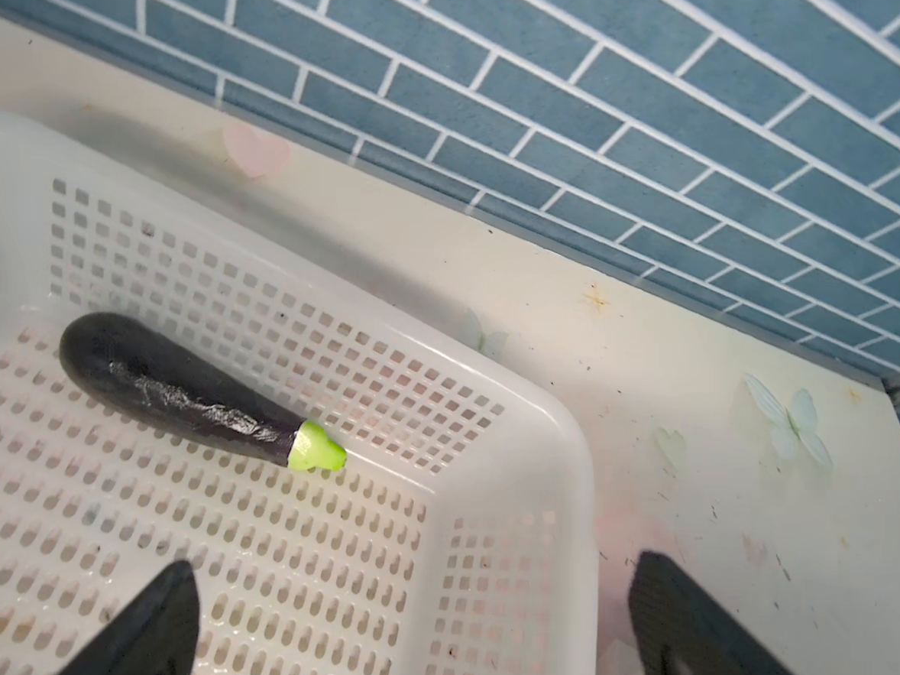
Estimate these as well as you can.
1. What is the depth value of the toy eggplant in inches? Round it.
10in
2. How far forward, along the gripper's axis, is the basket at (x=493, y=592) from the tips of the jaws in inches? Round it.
4in
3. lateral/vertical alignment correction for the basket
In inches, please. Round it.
Right 2in / down 7in
